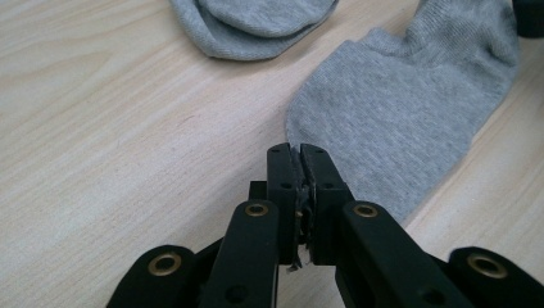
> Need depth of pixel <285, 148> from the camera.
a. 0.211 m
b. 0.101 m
b
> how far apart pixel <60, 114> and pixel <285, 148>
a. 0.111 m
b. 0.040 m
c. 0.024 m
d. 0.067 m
a
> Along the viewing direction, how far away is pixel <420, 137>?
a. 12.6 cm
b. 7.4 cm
a
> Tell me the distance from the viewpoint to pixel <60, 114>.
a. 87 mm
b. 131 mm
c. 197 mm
b
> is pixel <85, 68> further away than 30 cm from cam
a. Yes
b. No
b
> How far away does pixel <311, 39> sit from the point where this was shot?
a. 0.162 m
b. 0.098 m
a
